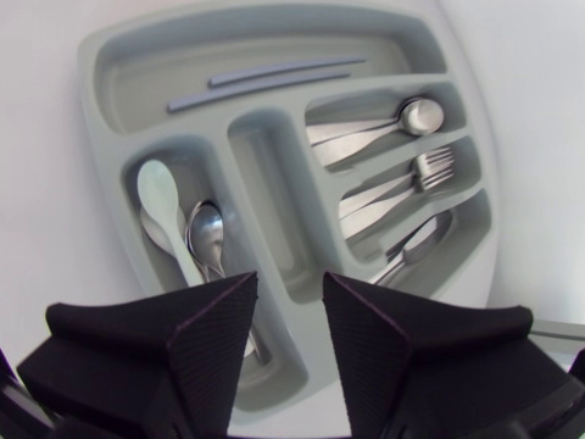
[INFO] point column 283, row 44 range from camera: 21.0 centimeters.
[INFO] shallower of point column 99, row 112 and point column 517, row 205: Point column 99, row 112.
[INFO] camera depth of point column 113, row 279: 15.1 centimeters.
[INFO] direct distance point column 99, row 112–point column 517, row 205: 69.2 centimeters.
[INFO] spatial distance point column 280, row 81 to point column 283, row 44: 4.1 centimeters.
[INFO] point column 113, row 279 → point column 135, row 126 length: 10.2 centimeters.
